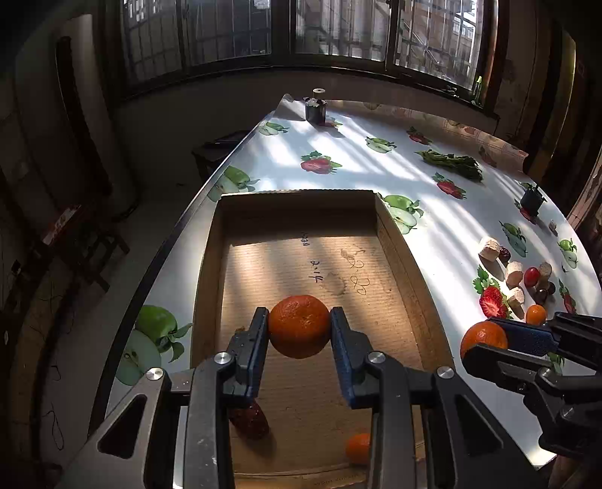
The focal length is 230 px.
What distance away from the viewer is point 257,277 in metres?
0.240

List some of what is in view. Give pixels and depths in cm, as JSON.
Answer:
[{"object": "dark date", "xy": [250, 419], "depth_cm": 13.4}, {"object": "open cardboard box", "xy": [399, 241], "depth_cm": 24.1}, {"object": "small mandarin", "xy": [358, 448], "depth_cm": 11.8}]

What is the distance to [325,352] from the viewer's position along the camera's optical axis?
19.1 centimetres

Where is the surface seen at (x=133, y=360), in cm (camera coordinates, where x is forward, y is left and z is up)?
(16.1, 15.9, -10.2)

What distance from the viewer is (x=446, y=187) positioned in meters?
0.380

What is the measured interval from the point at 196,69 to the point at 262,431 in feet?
5.660

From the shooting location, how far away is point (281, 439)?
0.465ft

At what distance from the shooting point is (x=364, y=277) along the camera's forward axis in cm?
24.3

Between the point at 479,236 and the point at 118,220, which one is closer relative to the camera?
the point at 479,236

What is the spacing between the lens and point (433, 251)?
0.274 m

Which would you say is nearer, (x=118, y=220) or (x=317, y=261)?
(x=317, y=261)

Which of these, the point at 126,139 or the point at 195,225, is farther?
the point at 126,139

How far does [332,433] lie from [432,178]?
0.458m

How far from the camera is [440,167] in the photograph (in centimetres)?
43.4

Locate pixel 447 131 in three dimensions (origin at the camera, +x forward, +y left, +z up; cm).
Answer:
(53.2, -45.2, 37.4)

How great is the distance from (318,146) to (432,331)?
16.49 inches

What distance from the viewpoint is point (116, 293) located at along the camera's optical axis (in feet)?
3.377

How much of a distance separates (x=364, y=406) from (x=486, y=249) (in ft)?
1.018
